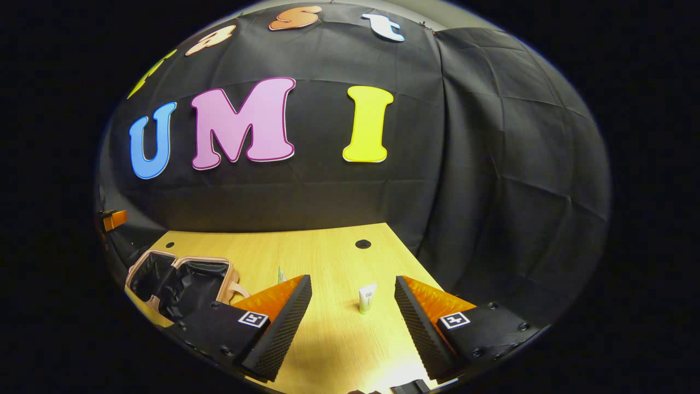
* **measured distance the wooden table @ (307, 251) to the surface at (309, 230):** 13.9 centimeters
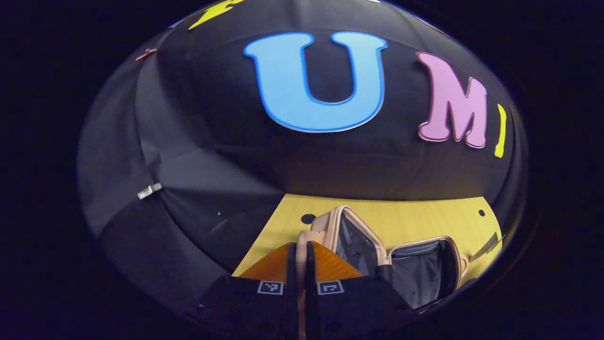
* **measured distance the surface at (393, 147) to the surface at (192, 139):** 61.4 centimeters
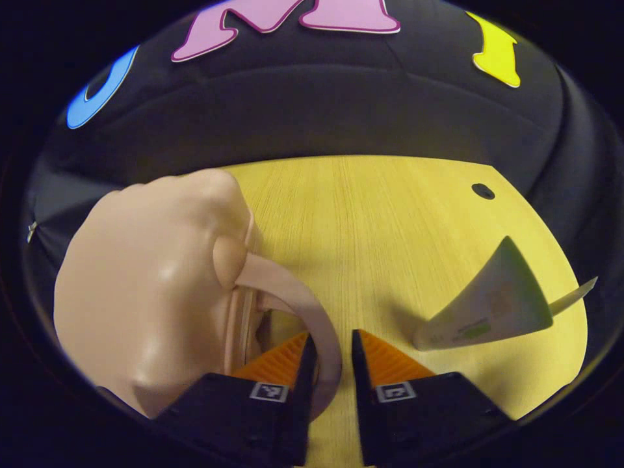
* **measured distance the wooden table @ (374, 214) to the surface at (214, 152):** 35.6 centimeters
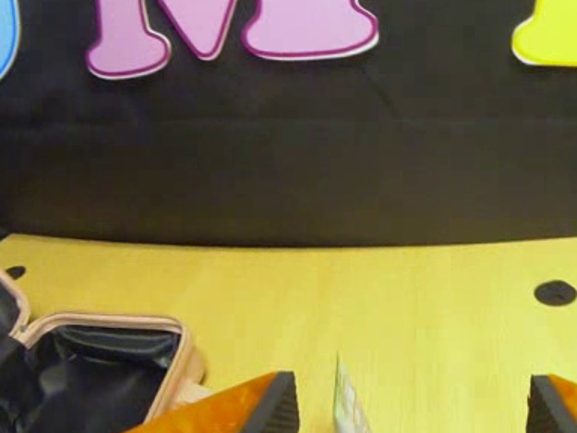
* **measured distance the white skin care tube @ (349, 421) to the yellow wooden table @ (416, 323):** 24.5 centimeters
